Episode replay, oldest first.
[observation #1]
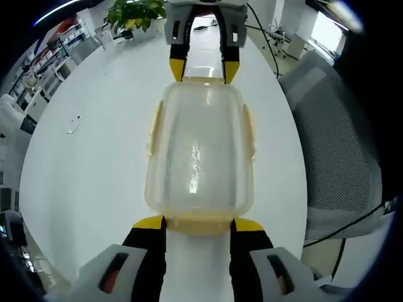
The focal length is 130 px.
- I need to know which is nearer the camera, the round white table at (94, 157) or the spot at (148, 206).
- The spot at (148, 206).
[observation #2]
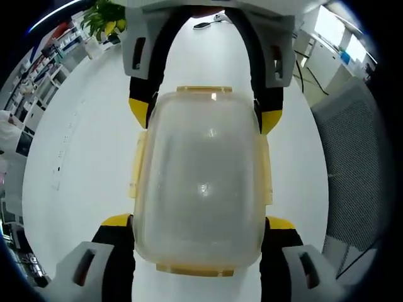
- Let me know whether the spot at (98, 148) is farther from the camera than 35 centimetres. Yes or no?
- No.
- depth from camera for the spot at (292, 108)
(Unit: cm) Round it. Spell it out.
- Twenty-one centimetres.
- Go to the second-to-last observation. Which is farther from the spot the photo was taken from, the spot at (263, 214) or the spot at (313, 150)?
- The spot at (313, 150).
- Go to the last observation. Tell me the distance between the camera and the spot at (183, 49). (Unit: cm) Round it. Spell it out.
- Thirty centimetres.
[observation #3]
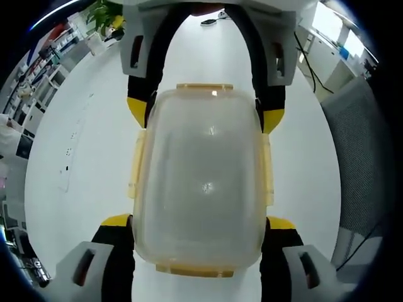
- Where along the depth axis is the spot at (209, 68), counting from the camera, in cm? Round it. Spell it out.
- Twenty-four centimetres.
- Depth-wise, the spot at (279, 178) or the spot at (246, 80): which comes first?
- The spot at (279, 178).
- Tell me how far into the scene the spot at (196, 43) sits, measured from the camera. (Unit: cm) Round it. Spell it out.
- Twenty-nine centimetres.
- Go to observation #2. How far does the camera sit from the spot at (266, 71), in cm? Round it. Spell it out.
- Seven centimetres.
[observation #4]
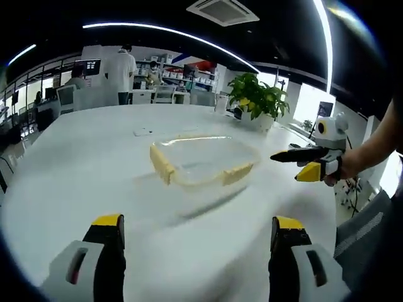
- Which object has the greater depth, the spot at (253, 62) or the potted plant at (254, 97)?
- The spot at (253, 62).
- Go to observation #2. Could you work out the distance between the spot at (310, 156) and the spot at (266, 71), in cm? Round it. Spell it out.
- Nineteen centimetres.
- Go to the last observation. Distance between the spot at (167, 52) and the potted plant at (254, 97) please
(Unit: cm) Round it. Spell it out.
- Six hundred four centimetres.
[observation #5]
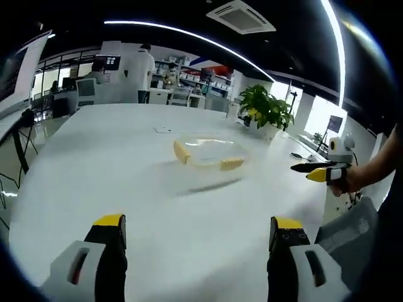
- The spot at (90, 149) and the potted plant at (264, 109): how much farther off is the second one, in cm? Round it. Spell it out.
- Thirty-nine centimetres.
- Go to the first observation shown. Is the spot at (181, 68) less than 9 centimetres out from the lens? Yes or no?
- No.
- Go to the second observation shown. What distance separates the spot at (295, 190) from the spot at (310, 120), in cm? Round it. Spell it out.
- Sixteen centimetres.
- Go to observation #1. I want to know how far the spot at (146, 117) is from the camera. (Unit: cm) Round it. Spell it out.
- Twenty-five centimetres.
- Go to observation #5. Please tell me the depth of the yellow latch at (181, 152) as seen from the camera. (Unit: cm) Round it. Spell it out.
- Twenty-five centimetres.
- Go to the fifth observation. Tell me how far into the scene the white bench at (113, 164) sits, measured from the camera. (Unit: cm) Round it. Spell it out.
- Twenty-seven centimetres.
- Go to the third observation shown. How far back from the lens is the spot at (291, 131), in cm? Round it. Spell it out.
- Eighteen centimetres.
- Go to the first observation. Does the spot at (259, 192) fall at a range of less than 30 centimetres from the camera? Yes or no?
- Yes.
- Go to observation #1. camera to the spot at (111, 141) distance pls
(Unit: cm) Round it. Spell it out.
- Twenty-three centimetres.
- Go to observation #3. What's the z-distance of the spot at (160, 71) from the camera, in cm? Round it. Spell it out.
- Nine centimetres.
